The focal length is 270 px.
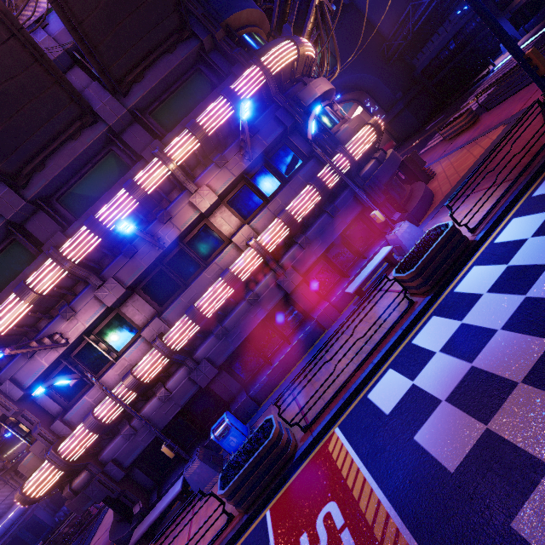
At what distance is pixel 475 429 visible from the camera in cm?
445

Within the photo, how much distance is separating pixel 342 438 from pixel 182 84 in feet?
46.0

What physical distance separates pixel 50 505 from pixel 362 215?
138 feet

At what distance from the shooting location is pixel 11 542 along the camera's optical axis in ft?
85.9

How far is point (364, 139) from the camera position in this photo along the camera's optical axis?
1114cm

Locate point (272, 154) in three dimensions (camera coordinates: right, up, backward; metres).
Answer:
(-0.02, 5.11, -11.81)

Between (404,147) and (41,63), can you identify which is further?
(404,147)

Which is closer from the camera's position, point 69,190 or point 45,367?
point 45,367

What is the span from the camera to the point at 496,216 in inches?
314

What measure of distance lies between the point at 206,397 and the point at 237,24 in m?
15.9

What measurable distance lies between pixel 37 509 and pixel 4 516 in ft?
9.42

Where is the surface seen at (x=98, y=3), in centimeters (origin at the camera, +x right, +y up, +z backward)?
(-508, 783, -795)

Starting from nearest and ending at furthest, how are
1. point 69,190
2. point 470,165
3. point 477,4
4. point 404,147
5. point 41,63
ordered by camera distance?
1. point 41,63
2. point 477,4
3. point 69,190
4. point 470,165
5. point 404,147

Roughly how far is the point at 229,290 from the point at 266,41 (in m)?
13.2

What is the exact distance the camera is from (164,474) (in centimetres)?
1103

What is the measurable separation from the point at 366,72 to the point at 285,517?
1743 inches

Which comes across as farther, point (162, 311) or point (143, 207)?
point (162, 311)

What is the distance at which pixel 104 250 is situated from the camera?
999cm

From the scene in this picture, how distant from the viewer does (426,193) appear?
12.8 metres

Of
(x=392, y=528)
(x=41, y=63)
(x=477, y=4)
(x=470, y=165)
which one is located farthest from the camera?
(x=470, y=165)

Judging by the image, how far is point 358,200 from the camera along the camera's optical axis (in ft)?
38.4

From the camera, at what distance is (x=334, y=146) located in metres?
11.3

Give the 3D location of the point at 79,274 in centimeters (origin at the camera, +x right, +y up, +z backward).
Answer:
(-688, -8, -972)
